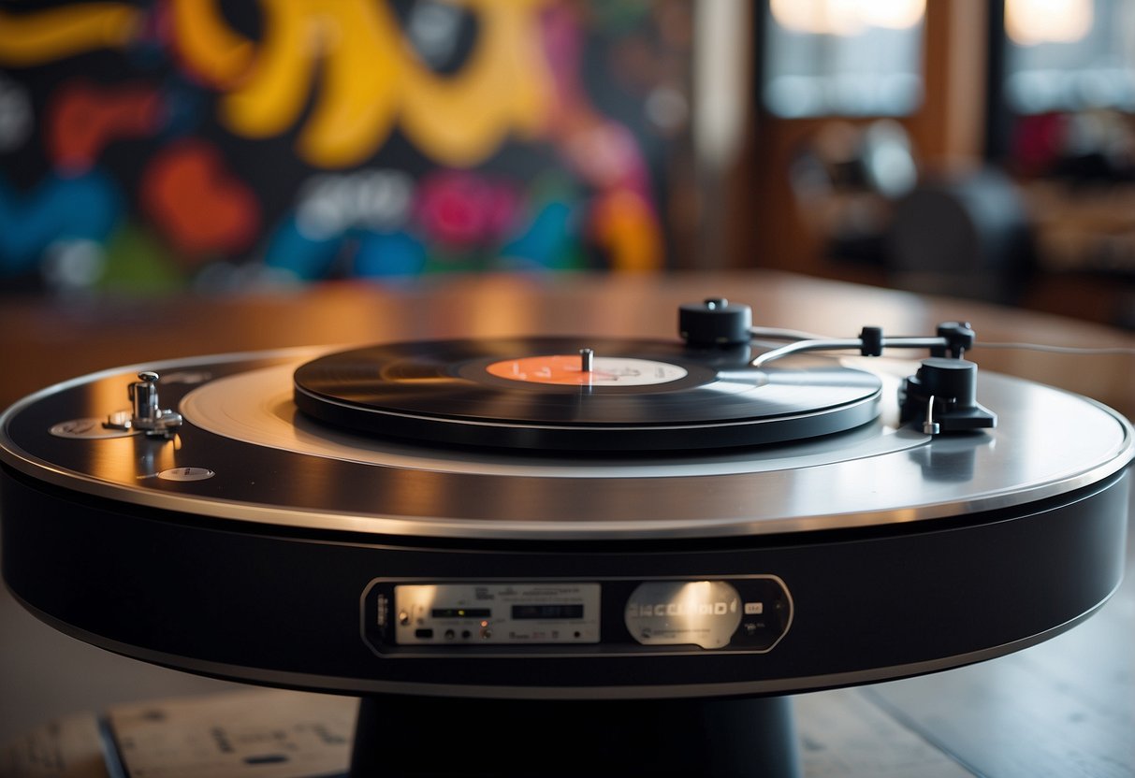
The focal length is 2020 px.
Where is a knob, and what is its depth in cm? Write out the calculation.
Position in the image: (714, 323)
Endpoints: (677, 323), (751, 324)
Span in the image = √((751 - 677)² + (324 - 323)²) = 74 px
Actual span ≈ 4.2 cm
Depth = focal length × actual span / span in the image = 2020 × 4.2 / 74 = 114.6 cm
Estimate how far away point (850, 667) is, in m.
0.864
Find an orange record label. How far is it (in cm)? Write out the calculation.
Position in the image: (581, 377)
Endpoints: (486, 367), (686, 372)
Span in the image = √((686 - 486)² + (372 - 367)²) = 200 px
Actual span ≈ 10.7 cm
Depth = focal length × actual span / span in the image = 2020 × 10.7 / 200 = 108.1 cm
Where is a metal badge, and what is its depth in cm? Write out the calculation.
Position in the image: (683, 612)
Endpoints: (625, 613), (741, 612)
Span in the image = √((741 - 625)² + (613 - 612)²) = 116 px
Actual span ≈ 4.9 cm
Depth = focal length × actual span / span in the image = 2020 × 4.9 / 116 = 85.3 cm
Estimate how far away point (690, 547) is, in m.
0.839
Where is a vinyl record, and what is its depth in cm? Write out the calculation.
Position in the image: (580, 397)
Endpoints: (294, 388), (875, 401)
Span in the image = √((875 - 294)² + (401 - 388)²) = 581 px
Actual span ≈ 28.5 cm
Depth = focal length × actual span / span in the image = 2020 × 28.5 / 581 = 99.1 cm
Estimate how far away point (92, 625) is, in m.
0.897
